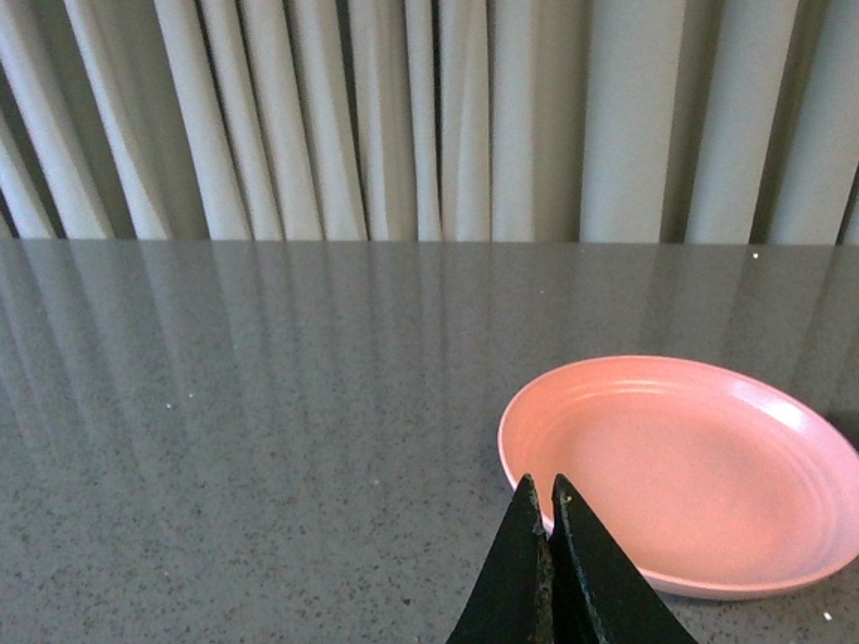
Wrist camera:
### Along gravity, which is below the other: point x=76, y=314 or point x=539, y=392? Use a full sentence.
The one that's lower is point x=76, y=314.

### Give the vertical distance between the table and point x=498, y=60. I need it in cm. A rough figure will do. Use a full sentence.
Measured up from the table, point x=498, y=60 is at 20 centimeters.

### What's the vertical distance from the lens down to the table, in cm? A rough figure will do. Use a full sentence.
The camera is 23 centimeters above the table.

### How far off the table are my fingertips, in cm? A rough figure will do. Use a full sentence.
The tool tip's height over the table is 16 centimeters.

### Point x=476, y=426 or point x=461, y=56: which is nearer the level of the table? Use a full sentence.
The one that's lower is point x=476, y=426.

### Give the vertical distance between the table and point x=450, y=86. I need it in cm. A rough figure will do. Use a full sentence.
Point x=450, y=86 is 18 centimeters above the table.

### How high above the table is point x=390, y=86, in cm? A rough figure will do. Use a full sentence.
Relative to the table, the height of point x=390, y=86 is 18 centimeters.

